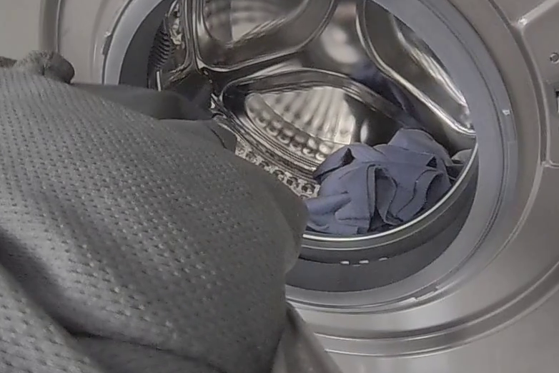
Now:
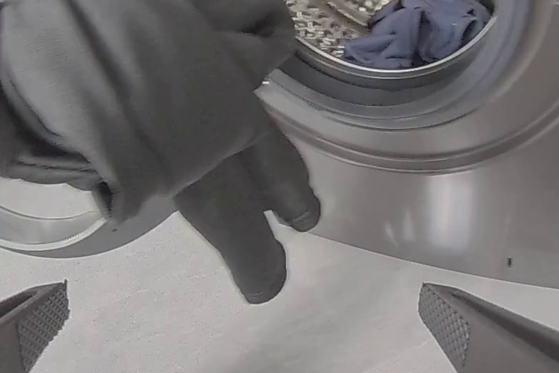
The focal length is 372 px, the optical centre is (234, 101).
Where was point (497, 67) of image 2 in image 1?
[480, 244]
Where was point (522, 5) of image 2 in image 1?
[509, 173]
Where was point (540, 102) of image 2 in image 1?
[532, 268]
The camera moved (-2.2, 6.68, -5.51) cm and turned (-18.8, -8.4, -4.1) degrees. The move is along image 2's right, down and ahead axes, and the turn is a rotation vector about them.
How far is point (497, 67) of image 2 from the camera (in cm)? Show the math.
Same point in image 1: (480, 244)
Lens distortion: too large to triangulate
Estimated depth ≈ 26.4 cm
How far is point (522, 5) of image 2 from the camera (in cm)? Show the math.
Same point in image 1: (509, 173)
Lens distortion: too large to triangulate
Estimated depth ≈ 22.2 cm
